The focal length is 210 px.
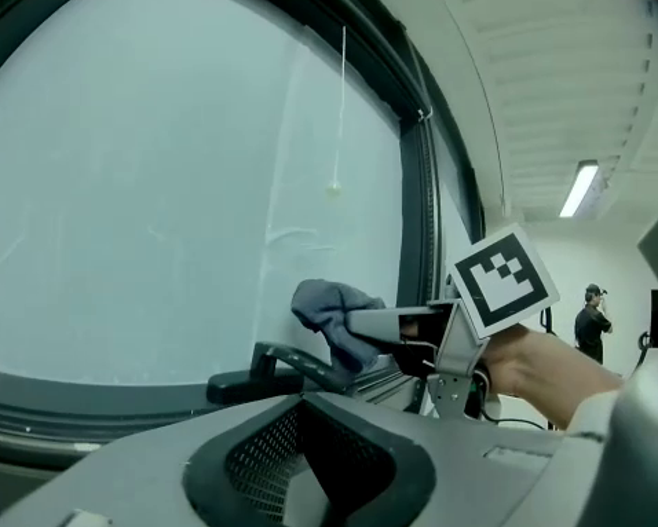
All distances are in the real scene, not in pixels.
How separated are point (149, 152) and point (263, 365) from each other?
0.254 metres

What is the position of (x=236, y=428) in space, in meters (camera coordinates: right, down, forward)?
(-0.034, 0.064, 0.060)

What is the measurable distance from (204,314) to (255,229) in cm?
11.9

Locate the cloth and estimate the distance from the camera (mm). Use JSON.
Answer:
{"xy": [332, 311], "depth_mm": 240}

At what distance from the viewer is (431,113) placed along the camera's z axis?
1.918ft

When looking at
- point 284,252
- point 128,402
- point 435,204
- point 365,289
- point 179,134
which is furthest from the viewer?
point 435,204

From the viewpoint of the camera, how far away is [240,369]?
0.712ft

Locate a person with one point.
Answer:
(595, 322)

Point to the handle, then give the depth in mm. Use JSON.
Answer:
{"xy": [262, 372], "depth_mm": 189}

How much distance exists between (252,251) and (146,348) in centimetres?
16.0

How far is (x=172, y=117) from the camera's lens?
0.169 m

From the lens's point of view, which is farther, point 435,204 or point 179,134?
point 435,204

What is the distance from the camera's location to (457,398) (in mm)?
143

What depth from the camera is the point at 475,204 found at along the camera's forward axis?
6.010 feet

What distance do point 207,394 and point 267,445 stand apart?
13.3 centimetres

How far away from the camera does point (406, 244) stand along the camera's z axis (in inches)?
20.78

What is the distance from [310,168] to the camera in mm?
320

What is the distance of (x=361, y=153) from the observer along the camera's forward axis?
1.430 feet

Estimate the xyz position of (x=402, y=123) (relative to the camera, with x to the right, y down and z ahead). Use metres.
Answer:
(0.248, -0.452, 0.610)

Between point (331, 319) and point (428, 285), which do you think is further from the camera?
point (428, 285)
